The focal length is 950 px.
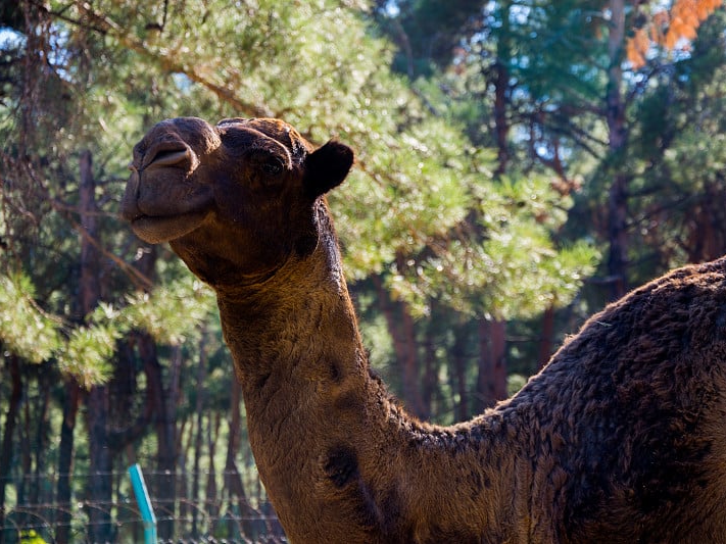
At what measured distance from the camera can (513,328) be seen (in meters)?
28.6

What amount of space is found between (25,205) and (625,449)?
7636 millimetres

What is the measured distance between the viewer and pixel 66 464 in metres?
20.6

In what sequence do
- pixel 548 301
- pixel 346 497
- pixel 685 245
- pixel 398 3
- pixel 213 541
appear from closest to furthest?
pixel 346 497 → pixel 213 541 → pixel 548 301 → pixel 685 245 → pixel 398 3

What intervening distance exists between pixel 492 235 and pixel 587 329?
540cm

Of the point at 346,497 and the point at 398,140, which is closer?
the point at 346,497

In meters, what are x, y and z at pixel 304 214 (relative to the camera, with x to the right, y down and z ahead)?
(-0.22, -0.22, 3.63)

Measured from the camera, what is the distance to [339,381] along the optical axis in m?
3.52

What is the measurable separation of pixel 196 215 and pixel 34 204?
7106 mm

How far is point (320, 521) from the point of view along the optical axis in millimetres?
3259

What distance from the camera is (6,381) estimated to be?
956 inches

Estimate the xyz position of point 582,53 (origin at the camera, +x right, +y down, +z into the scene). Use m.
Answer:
(5.18, -5.16, 22.32)

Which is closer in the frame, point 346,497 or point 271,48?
point 346,497

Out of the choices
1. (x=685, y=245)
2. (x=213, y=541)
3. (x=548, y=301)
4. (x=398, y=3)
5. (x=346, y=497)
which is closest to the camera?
(x=346, y=497)

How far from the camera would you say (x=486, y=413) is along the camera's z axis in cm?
399

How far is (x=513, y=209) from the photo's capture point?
32.2ft

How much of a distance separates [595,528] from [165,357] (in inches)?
1077

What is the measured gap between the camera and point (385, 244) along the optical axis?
31.0ft

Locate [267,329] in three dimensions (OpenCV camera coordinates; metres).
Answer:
(-0.36, 0.21, 3.55)

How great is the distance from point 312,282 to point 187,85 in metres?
9.73

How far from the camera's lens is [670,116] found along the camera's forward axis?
21.4 metres

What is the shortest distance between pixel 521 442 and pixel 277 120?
1597 millimetres

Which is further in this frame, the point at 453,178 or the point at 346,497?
the point at 453,178
